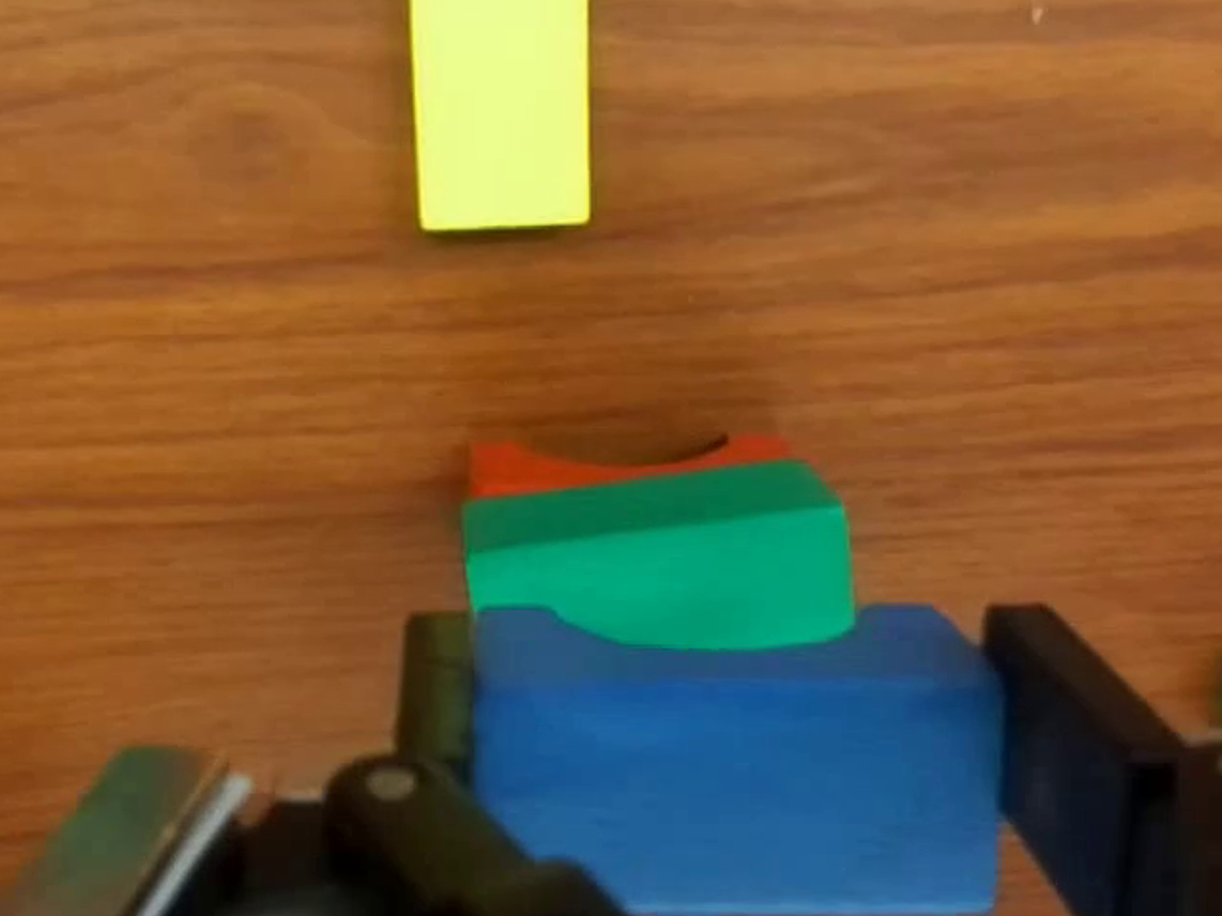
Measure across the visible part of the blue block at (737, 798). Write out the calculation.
True size ≈ 3.0 cm
Opposite edges: (737, 653), (737, 915)
Size in pixels = 915 - 653 = 262 px
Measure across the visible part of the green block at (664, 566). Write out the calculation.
True size ≈ 4.8 cm
Opposite edges: (470, 588), (850, 546)
Size in pixels = √((850 - 470)² + (588 - 546)²) = 382 px
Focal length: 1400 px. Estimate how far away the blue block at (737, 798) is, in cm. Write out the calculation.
Depth = focal length · true size / size in pixels = 1400 · 3.0 / 262 = 16.0 cm
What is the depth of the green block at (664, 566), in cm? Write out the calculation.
Depth = focal length · true size / size in pixels = 1400 · 4.8 / 382 = 17.6 cm
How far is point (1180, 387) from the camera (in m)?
0.279
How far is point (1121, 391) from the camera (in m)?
0.279
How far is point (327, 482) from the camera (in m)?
0.279
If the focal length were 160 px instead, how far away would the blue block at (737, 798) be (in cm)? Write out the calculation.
Depth = focal length · true size / size in pixels = 160 · 3.0 / 262 = 1.8 cm
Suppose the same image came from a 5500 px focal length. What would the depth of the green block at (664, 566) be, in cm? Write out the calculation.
Depth = focal length · true size / size in pixels = 5500 · 4.8 / 382 = 69.1 cm
